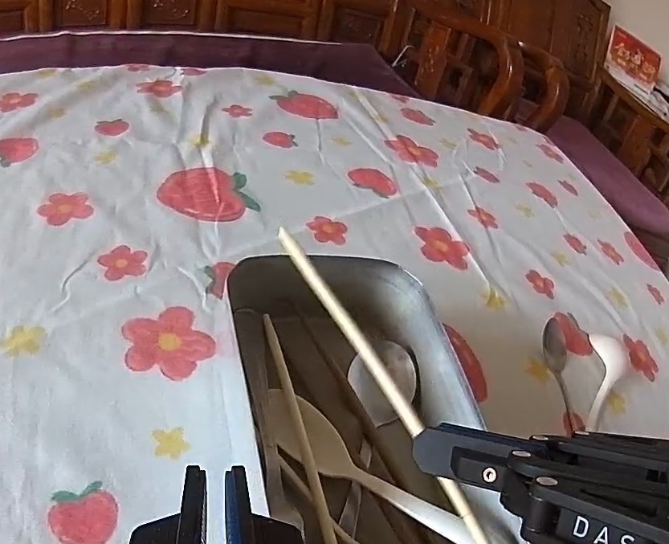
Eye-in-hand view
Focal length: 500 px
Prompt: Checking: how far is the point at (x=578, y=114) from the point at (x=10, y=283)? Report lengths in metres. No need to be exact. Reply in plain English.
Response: The 3D distance between the point at (x=578, y=114) and the point at (x=10, y=283) comes to 1.77 m.

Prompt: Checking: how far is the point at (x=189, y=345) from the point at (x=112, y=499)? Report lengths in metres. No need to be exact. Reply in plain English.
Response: The 3D distance between the point at (x=189, y=345) and the point at (x=112, y=499) comes to 0.11 m.

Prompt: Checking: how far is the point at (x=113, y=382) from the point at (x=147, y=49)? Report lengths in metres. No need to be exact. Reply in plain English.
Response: The 3D distance between the point at (x=113, y=382) and the point at (x=147, y=49) comes to 0.91 m.

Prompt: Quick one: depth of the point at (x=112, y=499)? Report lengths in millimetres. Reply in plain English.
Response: The depth of the point at (x=112, y=499) is 201 mm.

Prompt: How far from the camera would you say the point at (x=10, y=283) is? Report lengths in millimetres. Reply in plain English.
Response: From where the picture was taken, the point at (x=10, y=283) is about 275 mm away.

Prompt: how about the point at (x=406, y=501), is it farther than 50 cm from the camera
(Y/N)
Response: N

